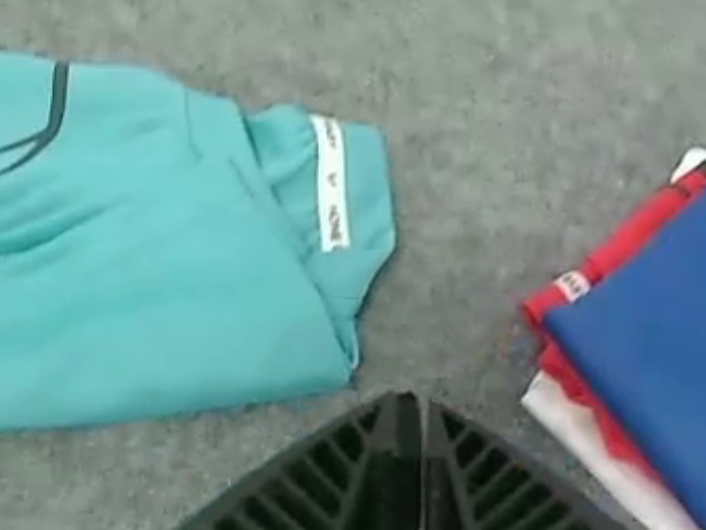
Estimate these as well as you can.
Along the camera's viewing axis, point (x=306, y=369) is 12 in out.
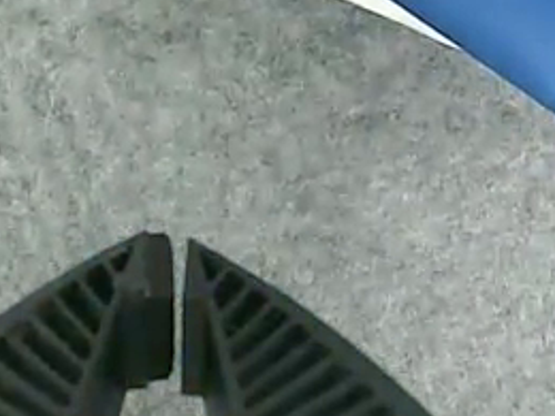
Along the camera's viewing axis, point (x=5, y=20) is 10 in out.
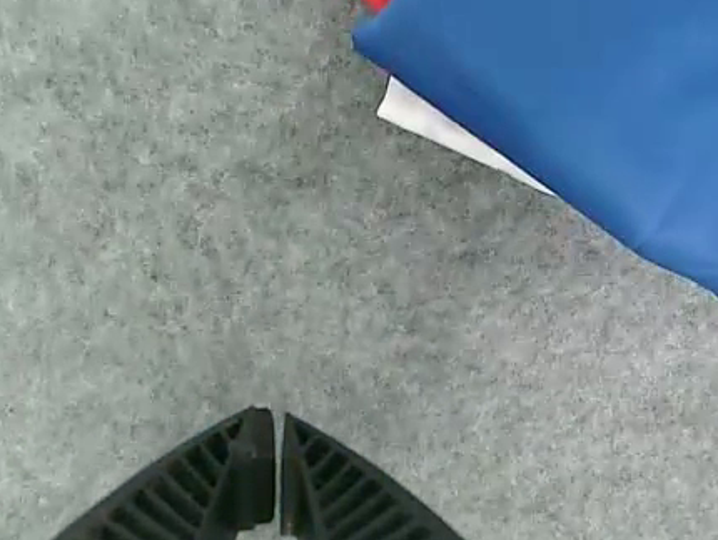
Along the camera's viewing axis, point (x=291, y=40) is 9 in out.
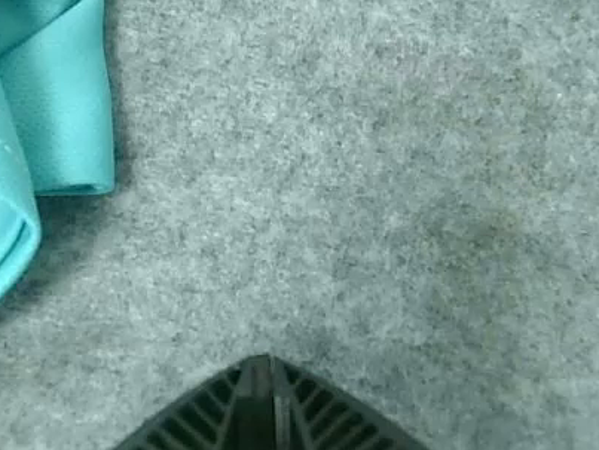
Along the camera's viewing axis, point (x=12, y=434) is 6 in out.
